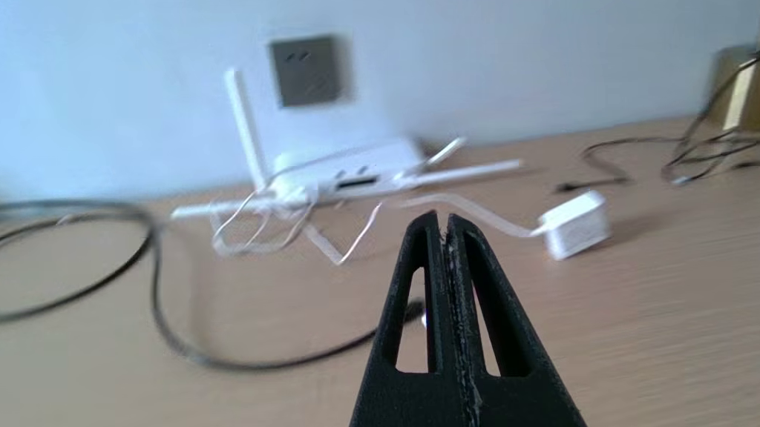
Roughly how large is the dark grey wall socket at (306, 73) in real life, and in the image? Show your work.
Real size ≈ 8.6 cm
Edges: (302, 39), (310, 104)
Size in the image = √((310 − 302)² + (104 − 39)²) = 65 px
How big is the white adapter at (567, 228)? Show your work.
Real size ≈ 6.2 cm
Edges: (545, 240), (604, 210)
Size in the image = √((604 − 545)² + (240 − 210)²) = 66 px
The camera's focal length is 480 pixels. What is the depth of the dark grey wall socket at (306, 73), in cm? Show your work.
Depth = focal length × real size / size in the image = 480 × 8.6 / 65 = 63.5 cm
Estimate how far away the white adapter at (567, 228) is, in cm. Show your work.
Depth = focal length × real size / size in the image = 480 × 6.2 / 66 = 45.1 cm
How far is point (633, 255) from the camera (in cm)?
48.6
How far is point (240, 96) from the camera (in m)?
0.575
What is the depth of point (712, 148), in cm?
69.8
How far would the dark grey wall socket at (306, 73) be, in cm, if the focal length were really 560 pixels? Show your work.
Depth = focal length × real size / size in the image = 560 × 8.6 / 65 = 74.1 cm
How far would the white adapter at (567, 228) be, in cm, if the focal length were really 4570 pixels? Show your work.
Depth = focal length × real size / size in the image = 4570 × 6.2 / 66 = 429.3 cm
